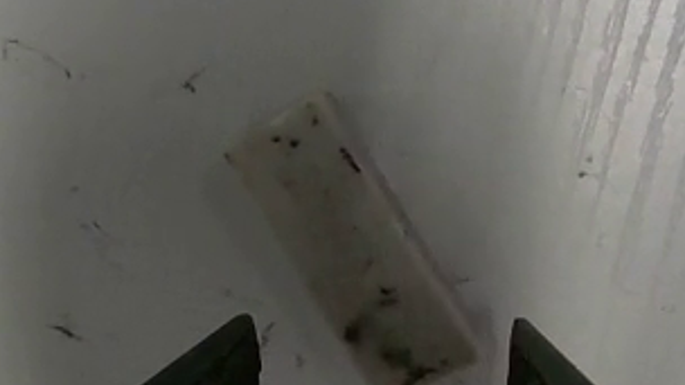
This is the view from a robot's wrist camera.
the pale grey block near 357,244 grip opening: 0.021 metres.
physical length of the pale grey block near 357,244: 0.052 metres.
